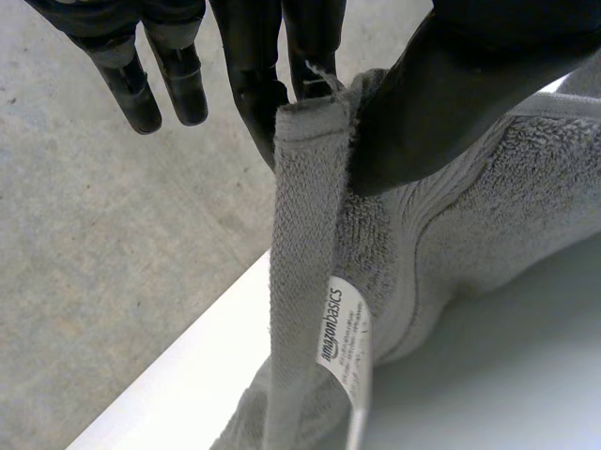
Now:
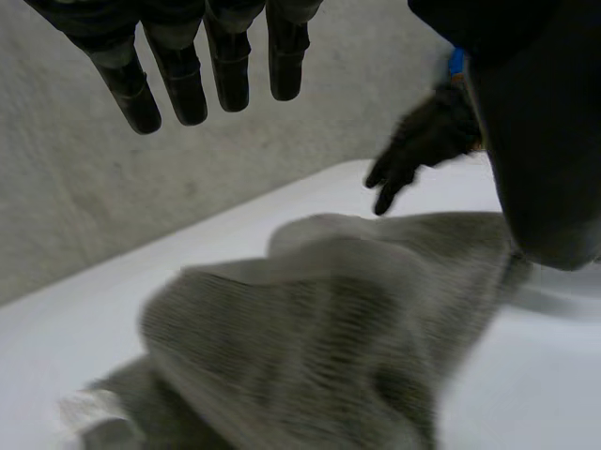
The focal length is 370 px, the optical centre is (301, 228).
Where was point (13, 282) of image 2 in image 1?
[202, 295]
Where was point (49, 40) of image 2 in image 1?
[165, 107]
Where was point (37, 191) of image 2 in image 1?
[194, 223]
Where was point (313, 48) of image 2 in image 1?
[343, 31]
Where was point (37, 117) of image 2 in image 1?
[176, 168]
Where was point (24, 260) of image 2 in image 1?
[204, 277]
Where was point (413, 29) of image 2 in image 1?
out of view
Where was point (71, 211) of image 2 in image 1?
[220, 231]
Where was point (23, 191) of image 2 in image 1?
[186, 226]
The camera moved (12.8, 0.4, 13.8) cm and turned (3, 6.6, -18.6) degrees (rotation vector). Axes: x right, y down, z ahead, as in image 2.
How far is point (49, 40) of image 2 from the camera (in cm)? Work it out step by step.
Match in image 1: (165, 107)
Lens distortion: small
With the camera's turn undone = (165, 107) rotated by (-3, -6.6, 18.6) degrees = (163, 78)
Parallax in x = 163 - 49 = 114 px
Pixels from centre = 163 - 301 = -138 px
Depth = (focal length × move right - pixels from centre × move ahead) / parallax = (370 × 12.8 - (-138) × 13.8) / 114 = (4736 - (-1904.4)) / 114 = 6640.4 / 114 = 58.2 cm
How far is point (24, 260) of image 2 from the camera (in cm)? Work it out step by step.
Match in image 1: (204, 277)
Lens distortion: small
With the camera's turn undone = (204, 277) rotated by (-3, -6.6, 18.6) degrees = (142, 257)
Parallax in x = 142 - 24 = 118 px
Pixels from centre = 142 - 301 = -159 px
Depth = (focal length × move right - pixels from centre × move ahead) / parallax = (370 × 12.8 - (-159) × 13.8) / 118 = (4736 - (-2194.2)) / 118 = 6930.2 / 118 = 58.7 cm
